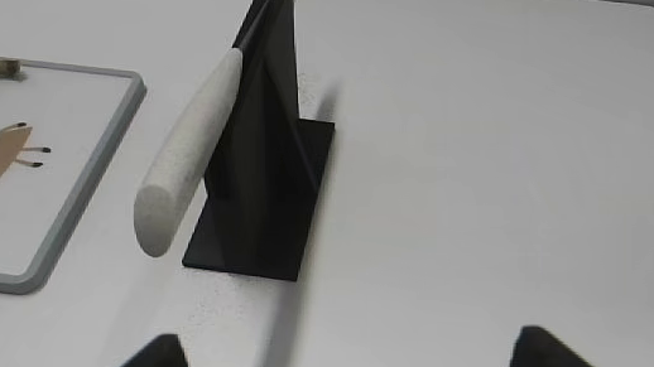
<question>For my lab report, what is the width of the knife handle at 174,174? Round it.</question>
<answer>2 centimeters</answer>
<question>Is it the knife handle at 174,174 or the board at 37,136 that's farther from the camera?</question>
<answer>the board</answer>
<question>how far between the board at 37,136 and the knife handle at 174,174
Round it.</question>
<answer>27 centimeters</answer>
